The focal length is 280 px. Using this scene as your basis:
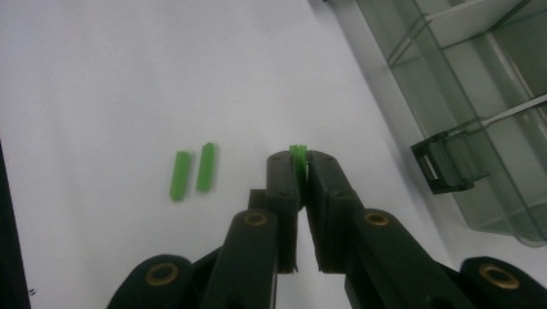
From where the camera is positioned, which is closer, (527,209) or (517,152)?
(527,209)

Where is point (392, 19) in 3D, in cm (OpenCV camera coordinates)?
(5.7, -6.4, 13.3)

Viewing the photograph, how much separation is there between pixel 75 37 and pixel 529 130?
0.257 meters

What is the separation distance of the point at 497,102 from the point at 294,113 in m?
0.110

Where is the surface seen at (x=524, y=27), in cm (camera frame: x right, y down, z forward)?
(12.6, -6.4, 14.0)

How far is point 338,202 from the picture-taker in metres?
0.066

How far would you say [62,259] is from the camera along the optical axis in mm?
140

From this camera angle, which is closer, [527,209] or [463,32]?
[527,209]

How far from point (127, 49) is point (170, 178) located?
0.262 ft

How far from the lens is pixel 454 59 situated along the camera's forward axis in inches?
6.12

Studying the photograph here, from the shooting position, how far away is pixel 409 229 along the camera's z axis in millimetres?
142

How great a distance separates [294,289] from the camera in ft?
0.449

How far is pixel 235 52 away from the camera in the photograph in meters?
0.159

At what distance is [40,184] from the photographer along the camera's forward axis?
14.7 cm

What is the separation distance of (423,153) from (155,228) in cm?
14.0

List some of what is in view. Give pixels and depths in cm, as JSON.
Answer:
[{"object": "small green plastic stick", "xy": [297, 156], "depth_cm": 9.4}]

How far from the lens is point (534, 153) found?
146 millimetres
